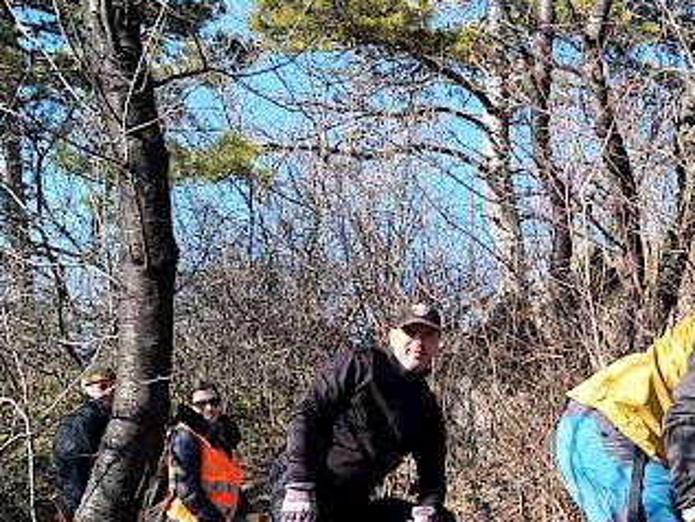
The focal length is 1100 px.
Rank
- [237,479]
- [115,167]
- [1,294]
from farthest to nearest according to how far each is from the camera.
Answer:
[1,294]
[237,479]
[115,167]

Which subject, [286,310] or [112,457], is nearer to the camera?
[112,457]

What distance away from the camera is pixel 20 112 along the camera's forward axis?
12.5 ft

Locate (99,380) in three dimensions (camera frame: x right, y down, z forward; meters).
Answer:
(-1.27, 0.62, 5.87)

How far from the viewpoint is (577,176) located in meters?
4.72

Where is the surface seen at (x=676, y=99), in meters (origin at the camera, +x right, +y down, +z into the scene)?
(1.50, -0.74, 4.90)

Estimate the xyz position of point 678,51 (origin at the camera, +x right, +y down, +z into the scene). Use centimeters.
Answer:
(156, -99, 507)

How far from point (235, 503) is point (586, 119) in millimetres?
2852

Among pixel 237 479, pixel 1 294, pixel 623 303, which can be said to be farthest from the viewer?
pixel 1 294

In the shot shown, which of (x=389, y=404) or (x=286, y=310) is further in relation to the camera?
(x=286, y=310)

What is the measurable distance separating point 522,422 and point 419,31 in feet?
15.2

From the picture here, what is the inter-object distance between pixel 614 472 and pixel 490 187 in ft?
8.27

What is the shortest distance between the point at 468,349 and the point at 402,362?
1.88 meters

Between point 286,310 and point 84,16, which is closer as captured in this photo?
point 84,16

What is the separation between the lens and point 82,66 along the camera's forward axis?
3.82 meters

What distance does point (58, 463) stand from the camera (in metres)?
6.22

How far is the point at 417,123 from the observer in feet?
21.0

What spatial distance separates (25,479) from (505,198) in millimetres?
4642

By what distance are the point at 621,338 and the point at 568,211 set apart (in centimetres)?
61

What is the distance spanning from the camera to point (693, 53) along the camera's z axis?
15.4 ft

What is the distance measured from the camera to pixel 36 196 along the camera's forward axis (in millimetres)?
5326

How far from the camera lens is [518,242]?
18.0ft

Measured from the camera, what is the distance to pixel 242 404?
8658 millimetres
